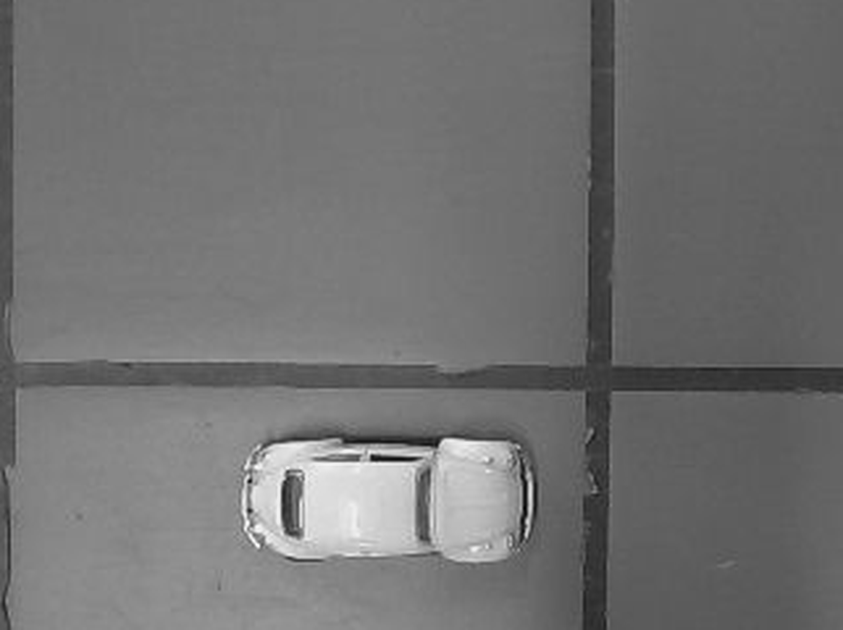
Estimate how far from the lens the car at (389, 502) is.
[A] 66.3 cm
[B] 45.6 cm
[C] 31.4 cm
B

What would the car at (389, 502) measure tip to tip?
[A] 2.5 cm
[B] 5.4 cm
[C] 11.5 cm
C

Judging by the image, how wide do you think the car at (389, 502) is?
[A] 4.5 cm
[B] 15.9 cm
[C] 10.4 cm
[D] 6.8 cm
A

